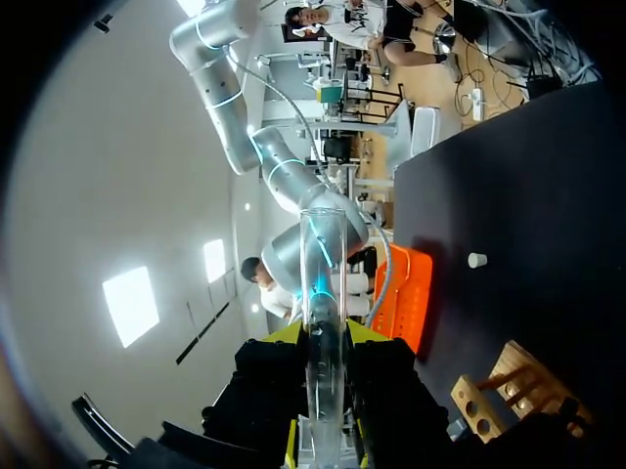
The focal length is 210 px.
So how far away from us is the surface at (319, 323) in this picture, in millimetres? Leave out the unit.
98
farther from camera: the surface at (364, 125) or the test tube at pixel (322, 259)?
surface at (364, 125)
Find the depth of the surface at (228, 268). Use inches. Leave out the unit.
138.9
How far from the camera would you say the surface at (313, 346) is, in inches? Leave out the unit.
3.8
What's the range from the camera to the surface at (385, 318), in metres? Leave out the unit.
0.543
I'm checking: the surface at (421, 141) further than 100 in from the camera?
No.
